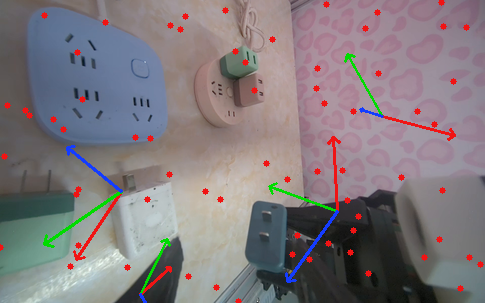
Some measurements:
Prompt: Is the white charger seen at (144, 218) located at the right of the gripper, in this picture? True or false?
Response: False.

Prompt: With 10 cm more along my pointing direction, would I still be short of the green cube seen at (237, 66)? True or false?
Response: True.

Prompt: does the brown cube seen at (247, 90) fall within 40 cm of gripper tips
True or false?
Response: True.

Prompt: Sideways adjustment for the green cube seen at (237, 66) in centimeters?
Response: 0.6 cm right to line up with the green cube seen at (237, 66).

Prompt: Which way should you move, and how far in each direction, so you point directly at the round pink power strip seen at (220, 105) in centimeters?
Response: Move 2.0 cm left and 3.0 cm up.

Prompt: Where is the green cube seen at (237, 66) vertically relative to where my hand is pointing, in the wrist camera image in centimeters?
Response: Go 8.1 cm up.

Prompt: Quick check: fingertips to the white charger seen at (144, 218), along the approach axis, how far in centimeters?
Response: 6.0 cm ahead.

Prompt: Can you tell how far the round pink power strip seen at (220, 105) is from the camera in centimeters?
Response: 26.1 cm, roughly.

